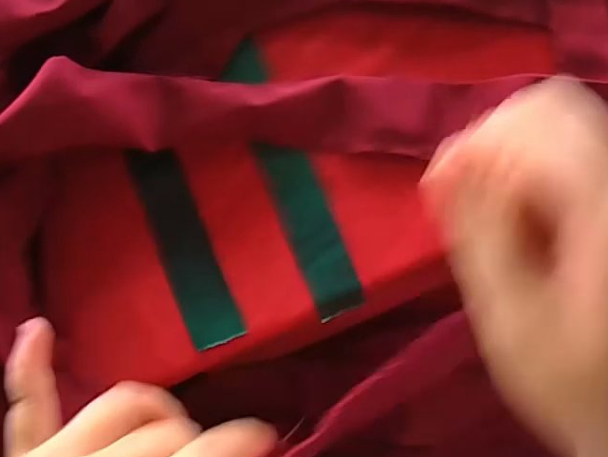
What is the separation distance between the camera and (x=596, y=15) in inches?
11.84

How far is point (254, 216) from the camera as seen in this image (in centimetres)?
25.1

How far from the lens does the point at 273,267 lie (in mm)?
247

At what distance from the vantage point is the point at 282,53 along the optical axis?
0.900 feet

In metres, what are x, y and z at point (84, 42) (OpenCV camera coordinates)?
(-0.094, -0.084, 0.234)

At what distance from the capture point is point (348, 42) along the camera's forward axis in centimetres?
27.9

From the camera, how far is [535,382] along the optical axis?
5.83 inches

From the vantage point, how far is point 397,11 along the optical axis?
28.6 cm

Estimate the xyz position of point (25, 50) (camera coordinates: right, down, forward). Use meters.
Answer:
(-0.116, -0.080, 0.221)

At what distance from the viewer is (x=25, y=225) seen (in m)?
0.222

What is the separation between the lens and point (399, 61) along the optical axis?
0.281 metres

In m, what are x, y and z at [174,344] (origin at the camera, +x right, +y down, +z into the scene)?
(-0.054, 0.047, 0.234)
